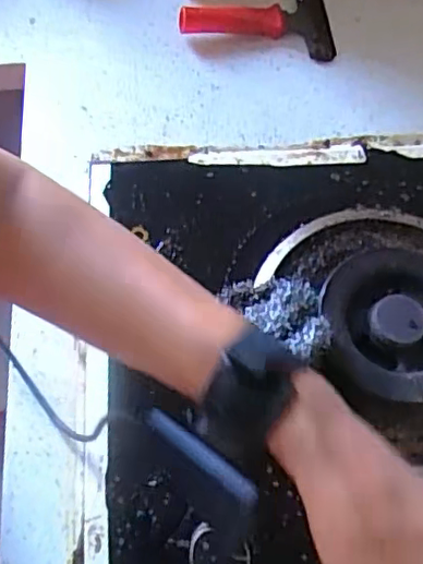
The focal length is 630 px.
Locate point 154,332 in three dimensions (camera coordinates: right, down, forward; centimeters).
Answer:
(-2.8, 2.4, 30.9)

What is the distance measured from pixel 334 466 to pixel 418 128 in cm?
42.6

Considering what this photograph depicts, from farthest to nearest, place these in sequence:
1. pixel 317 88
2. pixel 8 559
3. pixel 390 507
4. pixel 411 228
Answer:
pixel 317 88
pixel 411 228
pixel 8 559
pixel 390 507

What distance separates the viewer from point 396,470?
0.988 ft

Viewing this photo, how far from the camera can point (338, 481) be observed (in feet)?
0.930

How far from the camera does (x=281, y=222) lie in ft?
1.848

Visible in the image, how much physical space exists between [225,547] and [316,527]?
16.0cm

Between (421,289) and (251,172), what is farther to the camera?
(251,172)

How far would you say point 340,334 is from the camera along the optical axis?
50.7cm

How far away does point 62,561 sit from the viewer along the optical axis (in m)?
0.472

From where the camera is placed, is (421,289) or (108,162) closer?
(421,289)

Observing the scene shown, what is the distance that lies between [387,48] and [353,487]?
1.679ft

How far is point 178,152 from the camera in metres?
0.591

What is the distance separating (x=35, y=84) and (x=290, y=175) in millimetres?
276

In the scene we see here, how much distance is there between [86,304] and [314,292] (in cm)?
24.0

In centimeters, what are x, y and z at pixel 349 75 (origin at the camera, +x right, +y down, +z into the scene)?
(14.0, -21.1, 63.9)

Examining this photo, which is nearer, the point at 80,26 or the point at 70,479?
the point at 70,479

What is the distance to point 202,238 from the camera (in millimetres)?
553

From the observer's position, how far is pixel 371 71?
645 millimetres

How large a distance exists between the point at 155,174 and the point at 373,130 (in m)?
0.215

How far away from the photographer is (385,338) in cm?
50.2

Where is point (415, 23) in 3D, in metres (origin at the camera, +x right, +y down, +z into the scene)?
(0.217, -0.275, 0.667)

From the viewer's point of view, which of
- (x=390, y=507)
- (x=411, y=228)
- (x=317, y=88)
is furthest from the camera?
(x=317, y=88)
